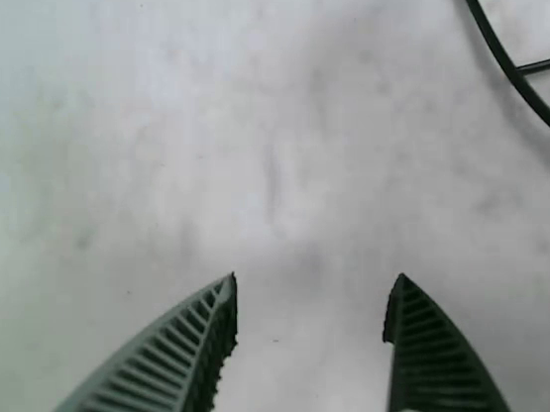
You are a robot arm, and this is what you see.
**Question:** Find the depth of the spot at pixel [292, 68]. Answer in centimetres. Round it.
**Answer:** About 17 centimetres

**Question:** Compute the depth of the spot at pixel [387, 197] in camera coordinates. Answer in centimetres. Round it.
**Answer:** About 16 centimetres

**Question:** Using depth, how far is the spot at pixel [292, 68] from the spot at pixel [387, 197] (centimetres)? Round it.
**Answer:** About 6 centimetres

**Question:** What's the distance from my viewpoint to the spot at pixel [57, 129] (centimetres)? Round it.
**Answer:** About 18 centimetres

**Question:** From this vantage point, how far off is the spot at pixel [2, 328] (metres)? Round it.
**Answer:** About 0.17 metres

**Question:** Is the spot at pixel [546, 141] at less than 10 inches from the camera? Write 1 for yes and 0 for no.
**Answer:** 1

